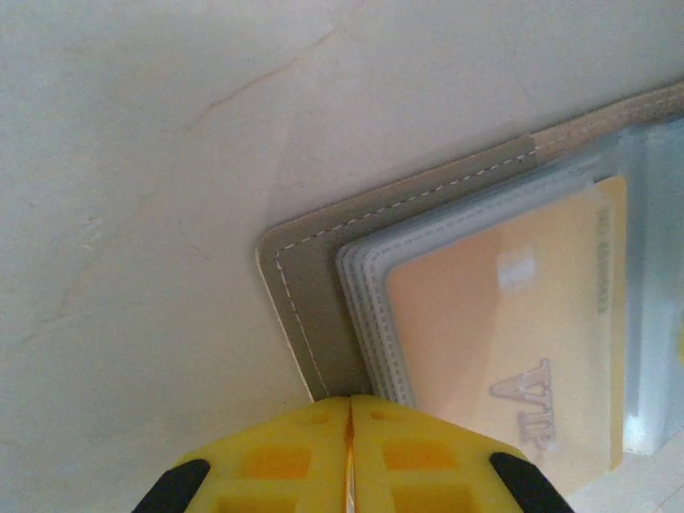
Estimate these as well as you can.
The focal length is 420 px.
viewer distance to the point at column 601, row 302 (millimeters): 94
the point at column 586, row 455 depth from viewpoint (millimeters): 111
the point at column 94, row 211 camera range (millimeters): 63
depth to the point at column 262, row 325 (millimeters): 78
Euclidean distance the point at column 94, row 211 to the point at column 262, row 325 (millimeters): 34
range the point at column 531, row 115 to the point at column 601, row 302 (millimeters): 45
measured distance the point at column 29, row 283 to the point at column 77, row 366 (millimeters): 16
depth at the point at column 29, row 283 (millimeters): 63
